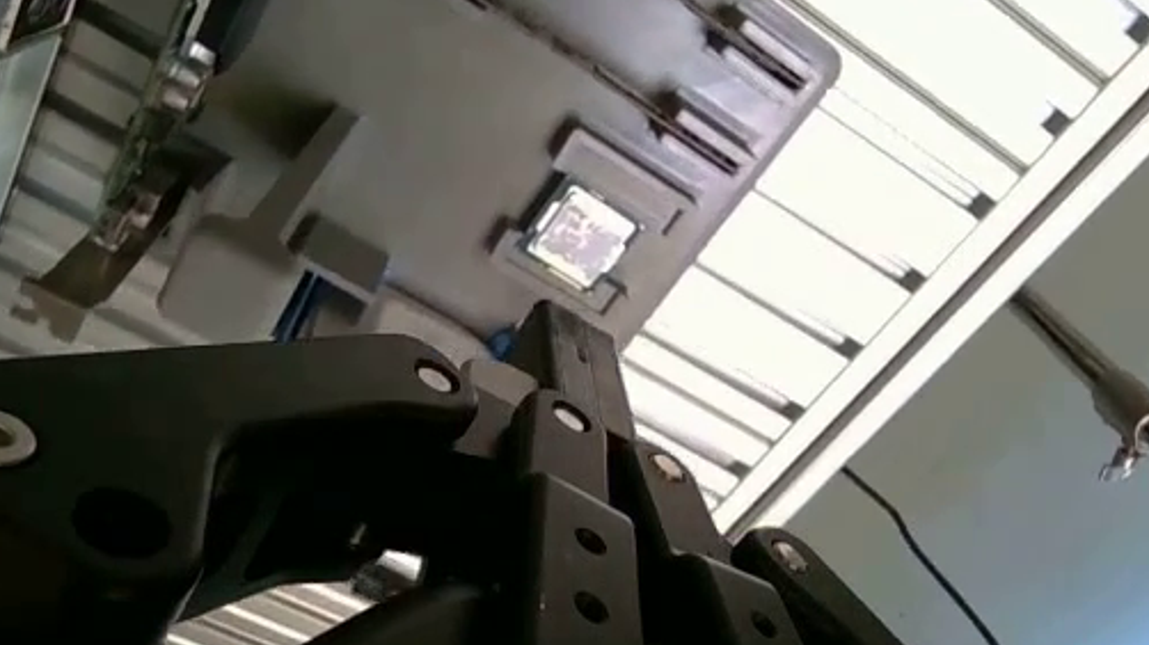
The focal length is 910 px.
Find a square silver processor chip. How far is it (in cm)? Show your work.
Location: (582, 234)
Edge pixels: (543, 211), (616, 262)
Span in the image = √((616 - 543)² + (262 - 211)²) = 89 px
True span ≈ 3.5 cm
Distance = focal length × true span / span in the image = 910 × 3.5 / 89 = 35.8 cm
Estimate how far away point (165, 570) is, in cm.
6.7
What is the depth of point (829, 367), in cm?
40.6
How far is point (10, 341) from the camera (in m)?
0.404
